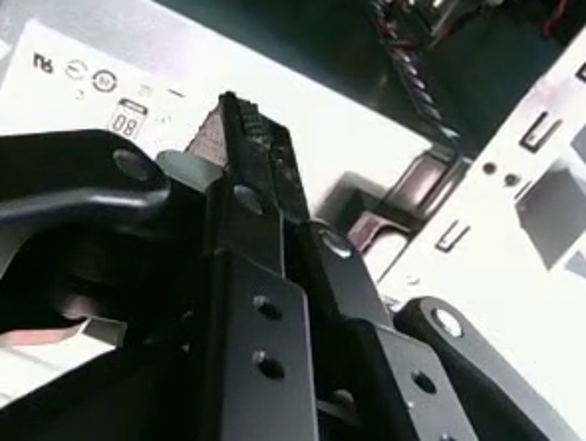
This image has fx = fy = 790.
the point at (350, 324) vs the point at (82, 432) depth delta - 3.2 cm.
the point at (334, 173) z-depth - 23.1 cm.
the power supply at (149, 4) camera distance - 19.9 cm.
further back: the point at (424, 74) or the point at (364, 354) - The point at (424, 74).
